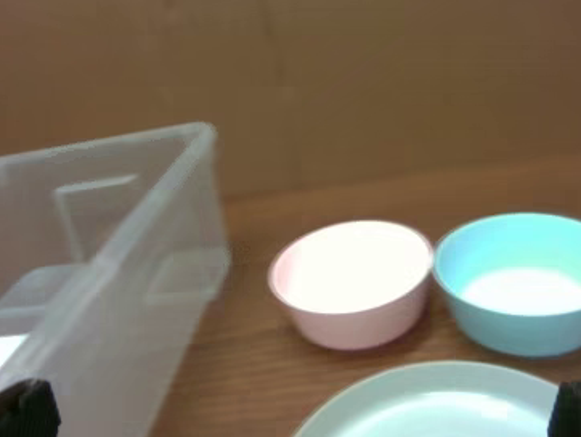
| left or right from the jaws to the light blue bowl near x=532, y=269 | Right. |
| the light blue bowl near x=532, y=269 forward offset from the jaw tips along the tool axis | 0.275m. |
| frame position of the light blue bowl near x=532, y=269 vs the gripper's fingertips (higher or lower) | Higher. |
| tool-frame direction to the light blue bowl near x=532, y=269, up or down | Down. |
